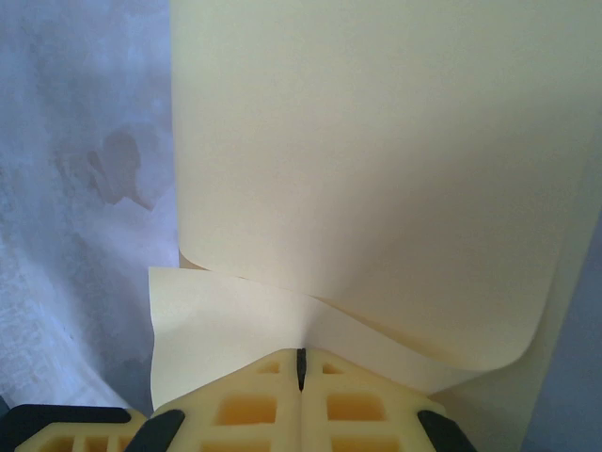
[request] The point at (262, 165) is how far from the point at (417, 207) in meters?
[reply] 0.040
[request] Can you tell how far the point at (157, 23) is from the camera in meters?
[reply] 0.102
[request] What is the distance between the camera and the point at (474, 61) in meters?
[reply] 0.057
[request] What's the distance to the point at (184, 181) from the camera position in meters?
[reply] 0.111
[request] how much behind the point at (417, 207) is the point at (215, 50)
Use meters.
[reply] 0.022
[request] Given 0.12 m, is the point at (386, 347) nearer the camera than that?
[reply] Yes.
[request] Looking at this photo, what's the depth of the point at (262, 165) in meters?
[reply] 0.092
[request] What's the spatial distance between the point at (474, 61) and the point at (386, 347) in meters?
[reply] 0.058
